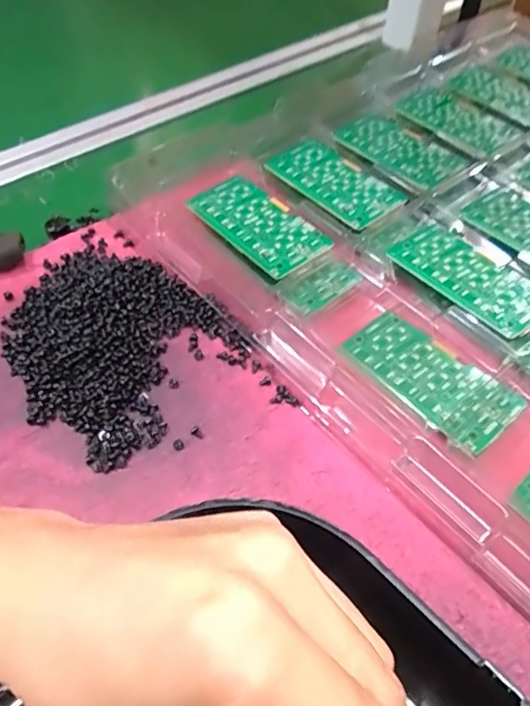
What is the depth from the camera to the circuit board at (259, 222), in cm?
35.6
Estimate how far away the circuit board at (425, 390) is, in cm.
30.5
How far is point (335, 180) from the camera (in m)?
0.384
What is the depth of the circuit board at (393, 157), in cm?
41.6
